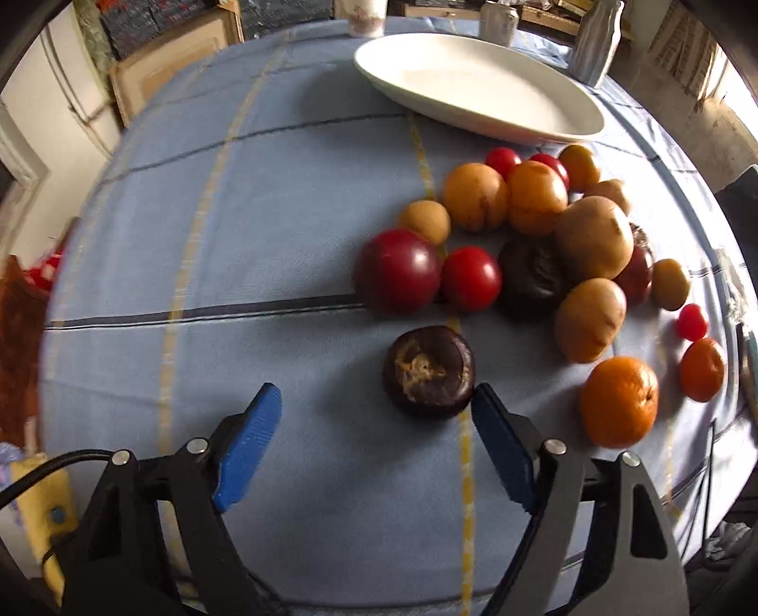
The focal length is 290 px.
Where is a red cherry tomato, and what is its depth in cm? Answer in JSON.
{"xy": [472, 279], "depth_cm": 12.3}
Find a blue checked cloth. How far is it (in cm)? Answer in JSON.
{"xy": [243, 236], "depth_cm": 16.3}
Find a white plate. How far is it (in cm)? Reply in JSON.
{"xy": [472, 84], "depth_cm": 22.1}
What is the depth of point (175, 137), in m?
0.214
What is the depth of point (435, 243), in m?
0.143
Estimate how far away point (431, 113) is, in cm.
17.2
